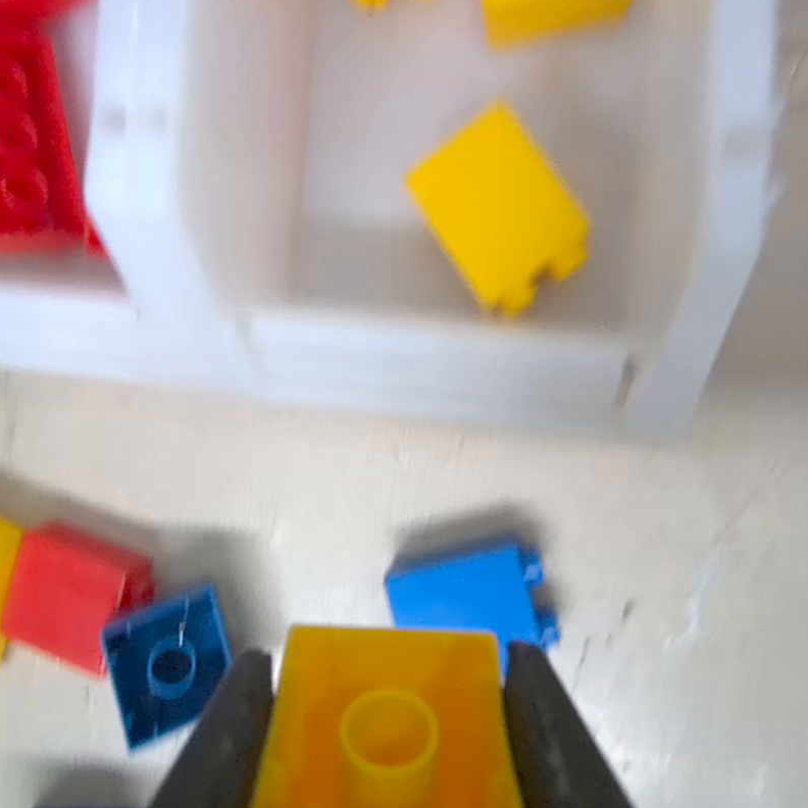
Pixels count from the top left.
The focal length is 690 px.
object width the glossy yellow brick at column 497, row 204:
3.2 cm
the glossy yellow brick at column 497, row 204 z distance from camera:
17.1 cm
